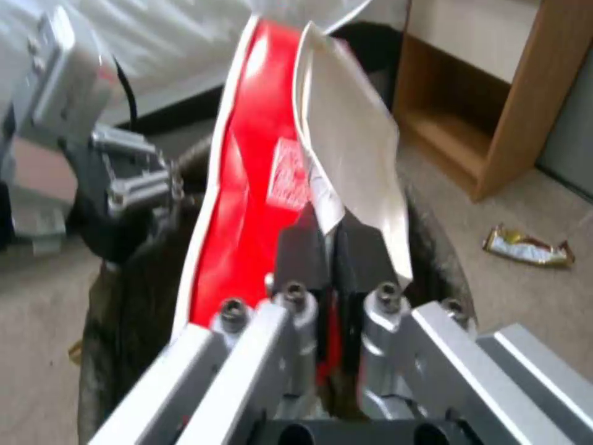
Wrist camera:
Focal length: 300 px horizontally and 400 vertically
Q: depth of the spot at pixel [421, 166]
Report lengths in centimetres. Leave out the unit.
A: 105.6
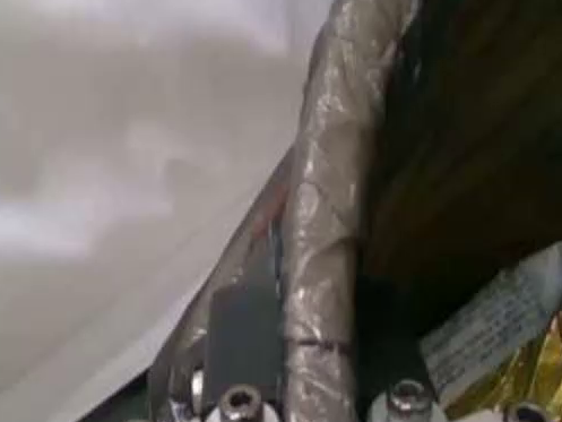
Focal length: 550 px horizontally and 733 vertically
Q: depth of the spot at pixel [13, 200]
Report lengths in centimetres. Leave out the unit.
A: 27.4
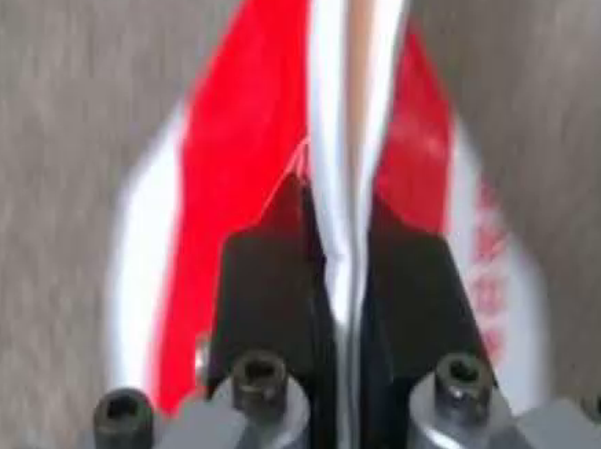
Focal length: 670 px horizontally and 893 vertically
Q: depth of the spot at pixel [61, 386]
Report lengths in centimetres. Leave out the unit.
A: 18.3
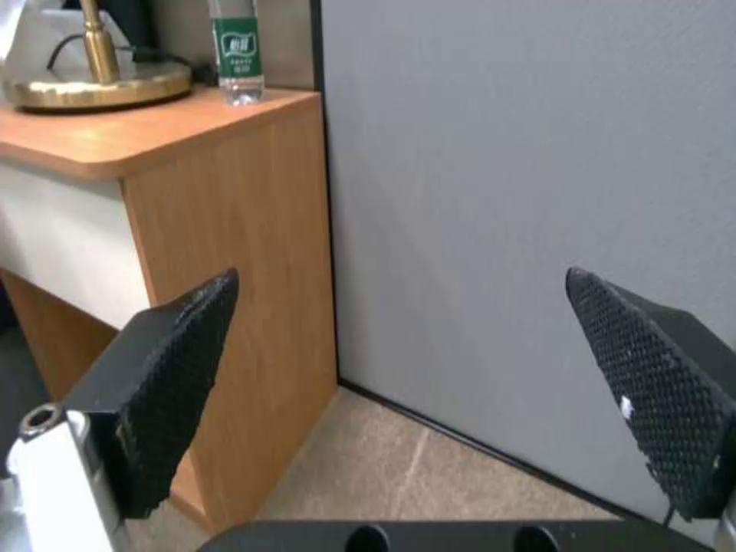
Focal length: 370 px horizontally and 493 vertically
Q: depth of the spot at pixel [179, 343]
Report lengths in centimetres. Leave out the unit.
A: 8.5
